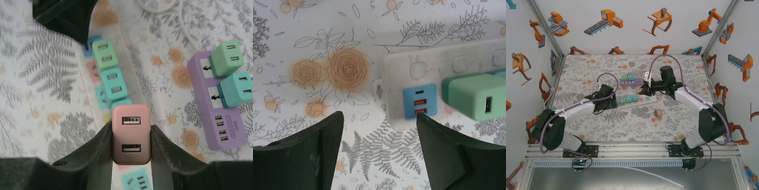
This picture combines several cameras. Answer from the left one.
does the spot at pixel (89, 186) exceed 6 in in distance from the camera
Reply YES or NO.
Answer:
NO
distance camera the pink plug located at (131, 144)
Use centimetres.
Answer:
12.5
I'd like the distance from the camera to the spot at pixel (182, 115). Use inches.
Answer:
12.3
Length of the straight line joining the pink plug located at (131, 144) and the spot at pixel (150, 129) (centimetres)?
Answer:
1.5
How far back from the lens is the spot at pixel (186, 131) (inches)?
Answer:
11.9
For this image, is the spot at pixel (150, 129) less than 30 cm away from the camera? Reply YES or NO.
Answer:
YES
